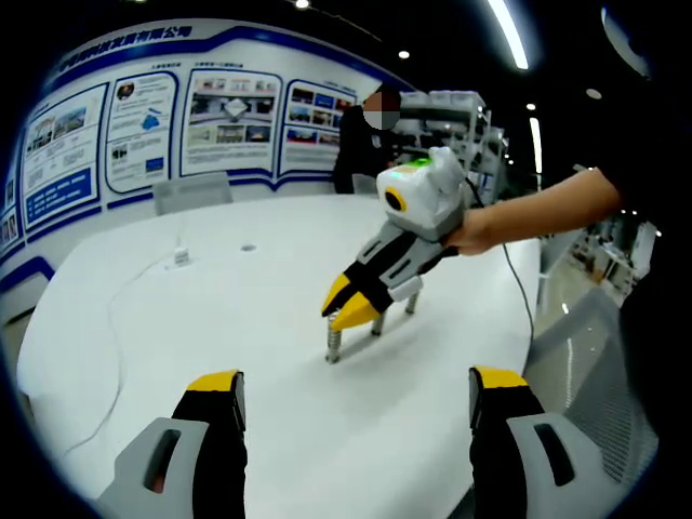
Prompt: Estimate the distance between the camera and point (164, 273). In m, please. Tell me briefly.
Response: Depth: 0.37 metres.

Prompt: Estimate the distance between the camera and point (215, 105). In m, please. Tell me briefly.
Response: Depth: 1.38 metres.

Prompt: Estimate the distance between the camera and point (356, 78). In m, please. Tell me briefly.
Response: Depth: 2.16 metres.

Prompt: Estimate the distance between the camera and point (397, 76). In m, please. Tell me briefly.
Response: Depth: 2.51 metres.

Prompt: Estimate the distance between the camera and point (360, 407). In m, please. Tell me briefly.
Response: Depth: 0.21 metres.

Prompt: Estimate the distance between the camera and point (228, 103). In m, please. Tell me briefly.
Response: Depth: 1.45 metres.

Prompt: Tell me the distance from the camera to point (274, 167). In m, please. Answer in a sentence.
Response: Point (274, 167) sits about 2.09 metres away.

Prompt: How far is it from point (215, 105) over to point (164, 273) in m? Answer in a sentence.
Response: It comes to 1.93 metres.

